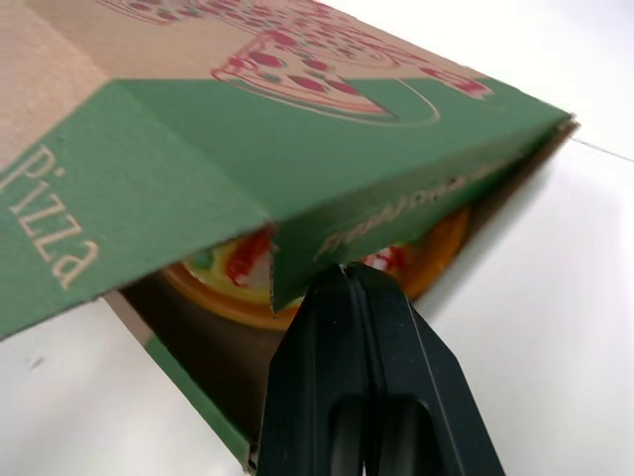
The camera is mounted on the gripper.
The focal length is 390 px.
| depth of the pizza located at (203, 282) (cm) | 17.5 |
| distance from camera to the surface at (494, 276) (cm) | 19.6 |
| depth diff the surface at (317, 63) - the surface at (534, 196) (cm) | -9.9 |
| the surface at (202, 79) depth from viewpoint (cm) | 8.3 |
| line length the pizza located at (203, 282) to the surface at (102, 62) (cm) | 11.4 |
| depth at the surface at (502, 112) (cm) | 14.8 |
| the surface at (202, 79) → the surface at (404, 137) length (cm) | 4.8 |
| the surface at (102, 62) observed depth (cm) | 7.4 |
